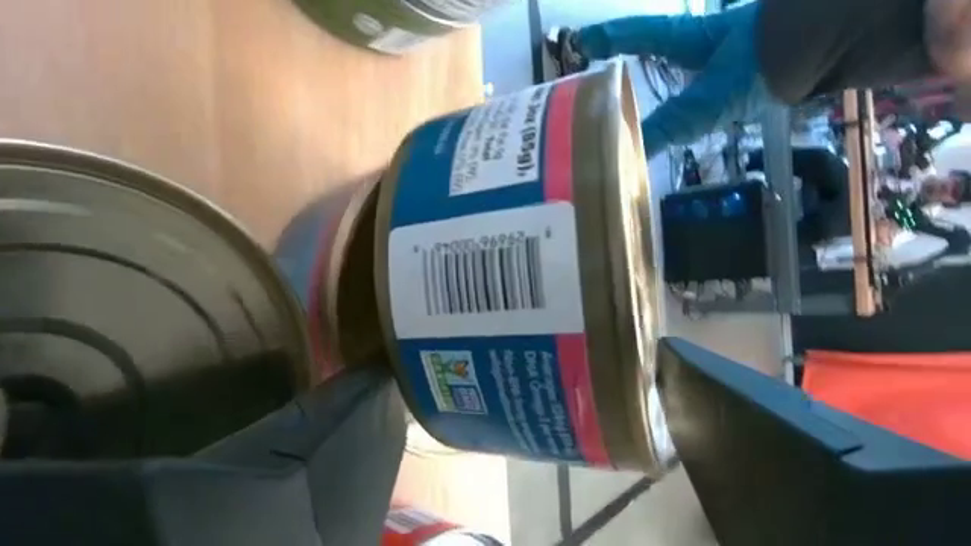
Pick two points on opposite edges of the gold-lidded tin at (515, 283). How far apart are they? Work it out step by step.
Real span ~ 6.9 cm
Opposite edges: (501, 98), (530, 457)
Span in pixels = sqrt((530 - 501)**2 + (457 - 98)**2) = 360 px
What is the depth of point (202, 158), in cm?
12.8
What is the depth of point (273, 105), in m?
0.144
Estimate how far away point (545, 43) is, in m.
1.882
